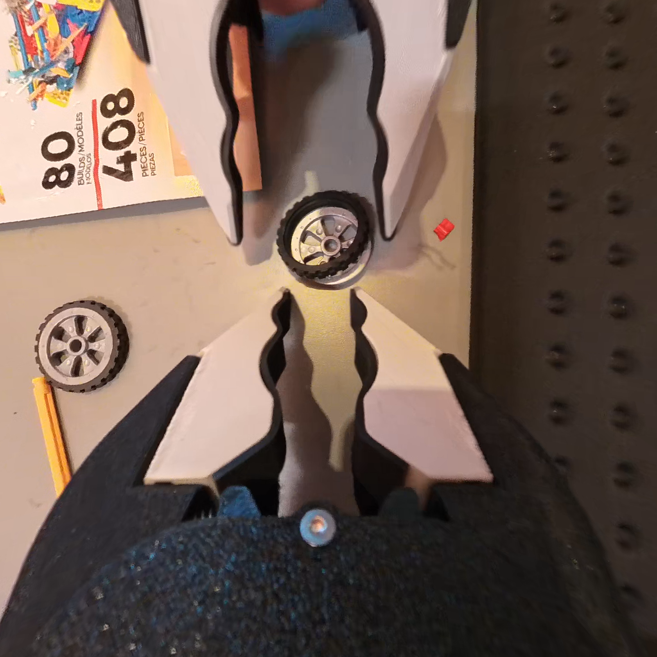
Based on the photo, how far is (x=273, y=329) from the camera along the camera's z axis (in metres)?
0.104

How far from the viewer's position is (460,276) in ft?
0.506

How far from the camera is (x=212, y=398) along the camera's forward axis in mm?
80

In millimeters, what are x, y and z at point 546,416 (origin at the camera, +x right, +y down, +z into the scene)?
(88, 35, 128)

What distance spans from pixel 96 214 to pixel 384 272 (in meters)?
0.157

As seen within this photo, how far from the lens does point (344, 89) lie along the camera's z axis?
16.5cm

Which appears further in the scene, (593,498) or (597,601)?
(593,498)

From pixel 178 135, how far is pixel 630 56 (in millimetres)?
192

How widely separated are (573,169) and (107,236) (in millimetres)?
225

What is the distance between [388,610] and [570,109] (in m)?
0.190

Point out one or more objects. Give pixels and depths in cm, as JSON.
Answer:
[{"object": "orange rod", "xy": [51, 433], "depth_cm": 15.3}, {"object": "grey table", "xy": [152, 275], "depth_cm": 16.3}, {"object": "black studded mat", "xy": [599, 315], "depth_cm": 12.9}, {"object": "printed box", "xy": [51, 133], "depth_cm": 16.7}, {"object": "small toy wheel", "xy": [327, 239], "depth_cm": 15.4}]

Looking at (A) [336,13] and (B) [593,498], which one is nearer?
(B) [593,498]

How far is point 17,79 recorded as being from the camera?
0.172 meters

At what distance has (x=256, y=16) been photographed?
0.137 m

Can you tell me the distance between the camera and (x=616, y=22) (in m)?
0.139

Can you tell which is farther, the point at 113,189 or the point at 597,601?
the point at 113,189

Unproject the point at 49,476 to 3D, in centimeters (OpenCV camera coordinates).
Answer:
(-14.0, 7.4, 15.7)

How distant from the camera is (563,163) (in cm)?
13.6
